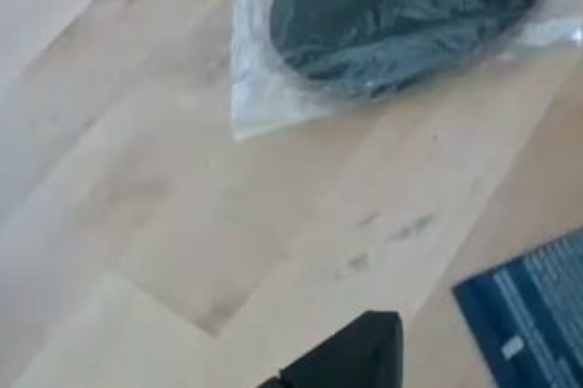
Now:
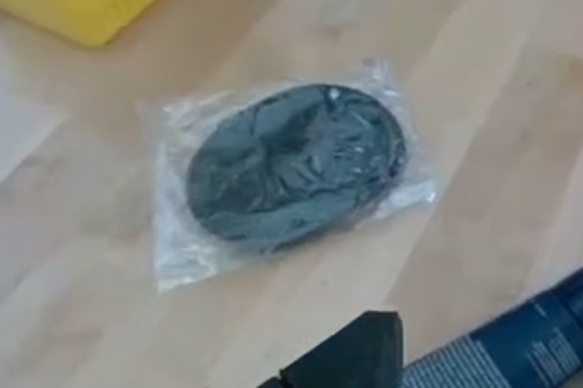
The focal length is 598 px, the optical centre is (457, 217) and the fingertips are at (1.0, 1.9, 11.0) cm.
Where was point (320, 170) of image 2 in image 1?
out of view
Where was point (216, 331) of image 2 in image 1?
[299, 190]
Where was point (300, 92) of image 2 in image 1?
out of view
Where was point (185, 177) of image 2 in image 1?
[267, 7]
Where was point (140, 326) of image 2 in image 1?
[213, 179]
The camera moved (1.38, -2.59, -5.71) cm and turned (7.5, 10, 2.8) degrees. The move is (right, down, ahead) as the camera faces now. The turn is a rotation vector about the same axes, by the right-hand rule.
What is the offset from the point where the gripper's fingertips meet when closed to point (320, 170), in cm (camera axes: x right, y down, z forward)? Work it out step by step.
In image 1: out of view, so can't triangulate
Estimated depth ≈ 26.4 cm
Right of the camera = (x − centre x) × depth / focal length = (320 − 457) × 26.4 / 598 = -6.0 cm
Down from the camera = (y − centre y) × depth / focal length = (170 − 217) × 26.4 / 598 = -2.1 cm
Offset = (right, down, depth) − fingertips = (-6.0, -2.1, 26.4) − (1.0, 1.9, 11.0) = (-7.0, -4.0, 15.4) cm
Between the fingers? no
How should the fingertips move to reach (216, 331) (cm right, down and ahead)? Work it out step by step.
In image 1: (299, 190)
Lens distortion: small
With the camera's turn undone = (299, 190) rotated by (-7.5, -10, -2.8) degrees = (181, 280)
Parallax in y = 280 − 331 = -51 px
Pixels from centre = 280 − 217 = 63 px
Depth = (focal length × move down − pixels from centre × move ahead) / parallax = (598 × (-2.59) − 63 × (-5.71)) / (-51) = (-1548.82 − (-359.73)) / (-51) = -1189.09 / (-51) = 23.3 cm
Right of the camera = (x − centre x) × depth / focal length = (216 − 457) × 23.3 / 598 = -9.4 cm
Down from the camera = (y − centre y) × depth / focal length = (331 − 217) × 23.3 / 598 = 4.4 cm
Offset = (right, down, depth) − fingertips = (-9.4, 4.4, 23.3) − (1.0, 1.9, 11.0) = (-10.4, 2.5, 12.3) cm
Between the fingers? no
